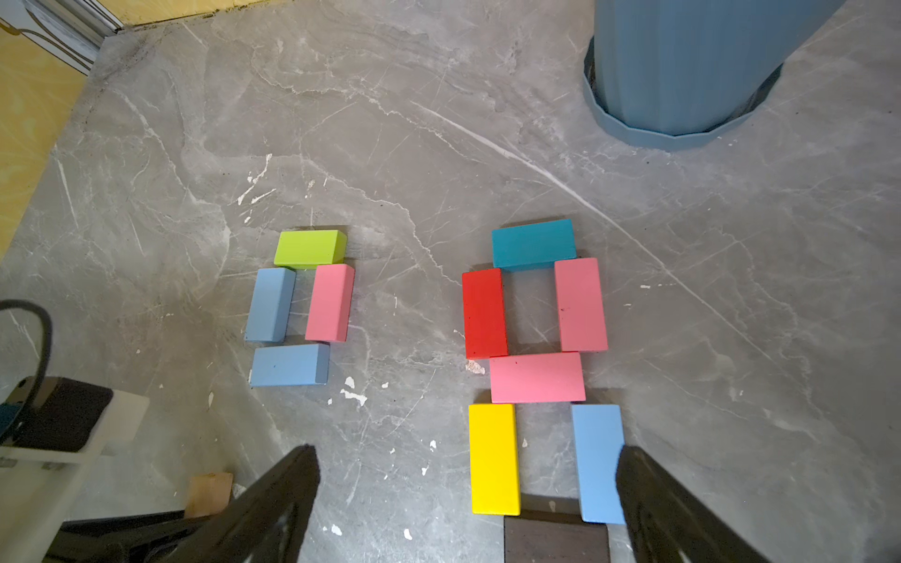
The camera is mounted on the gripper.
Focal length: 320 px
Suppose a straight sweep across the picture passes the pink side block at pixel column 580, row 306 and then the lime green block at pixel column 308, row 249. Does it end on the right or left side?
left
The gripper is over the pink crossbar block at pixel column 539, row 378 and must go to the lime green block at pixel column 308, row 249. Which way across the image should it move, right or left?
left
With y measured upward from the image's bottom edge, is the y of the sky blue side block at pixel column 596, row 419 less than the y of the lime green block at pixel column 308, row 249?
yes
